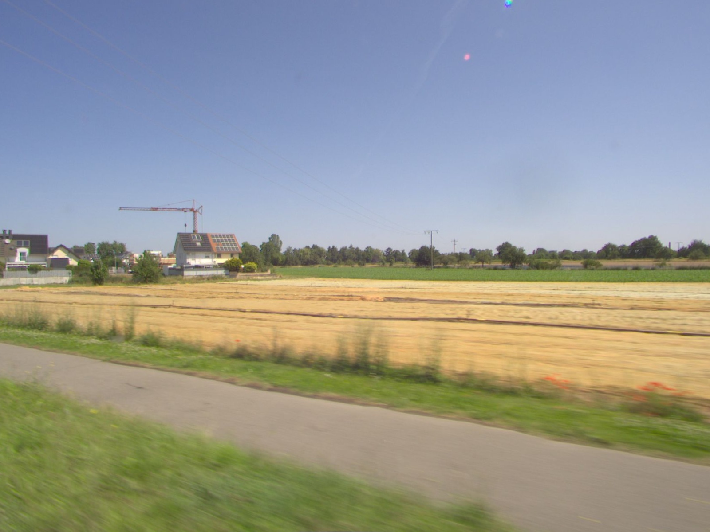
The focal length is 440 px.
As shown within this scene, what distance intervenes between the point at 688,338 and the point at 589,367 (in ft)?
18.3

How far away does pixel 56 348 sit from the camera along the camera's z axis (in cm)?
1090

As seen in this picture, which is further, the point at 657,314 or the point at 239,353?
the point at 657,314

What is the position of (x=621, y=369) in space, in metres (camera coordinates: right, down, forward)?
(5.53, 2.07, 9.26)

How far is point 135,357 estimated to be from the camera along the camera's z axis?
9601 mm

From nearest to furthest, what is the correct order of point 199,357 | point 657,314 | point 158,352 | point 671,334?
1. point 199,357
2. point 158,352
3. point 671,334
4. point 657,314

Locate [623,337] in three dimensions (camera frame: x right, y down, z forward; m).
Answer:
(7.97, 2.06, 13.27)

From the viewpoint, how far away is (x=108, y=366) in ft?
28.8

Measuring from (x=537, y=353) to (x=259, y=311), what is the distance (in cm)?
1506

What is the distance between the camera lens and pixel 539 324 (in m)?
15.9

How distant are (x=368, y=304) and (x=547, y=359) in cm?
1716

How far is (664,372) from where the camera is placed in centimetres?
898

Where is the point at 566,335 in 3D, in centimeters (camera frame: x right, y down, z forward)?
(641, 203, 1350)

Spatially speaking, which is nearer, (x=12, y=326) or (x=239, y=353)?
(x=239, y=353)

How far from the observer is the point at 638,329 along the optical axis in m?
14.9

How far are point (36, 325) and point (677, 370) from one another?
1829 centimetres

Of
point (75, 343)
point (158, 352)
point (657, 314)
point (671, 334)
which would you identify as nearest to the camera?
point (158, 352)

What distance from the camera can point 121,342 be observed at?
1154 centimetres

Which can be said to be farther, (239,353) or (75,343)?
(75,343)

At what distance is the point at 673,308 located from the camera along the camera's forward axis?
77.3 feet

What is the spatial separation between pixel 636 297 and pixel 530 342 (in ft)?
76.4

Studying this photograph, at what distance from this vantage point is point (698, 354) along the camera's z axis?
1059 centimetres

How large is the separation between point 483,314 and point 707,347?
8.76 metres
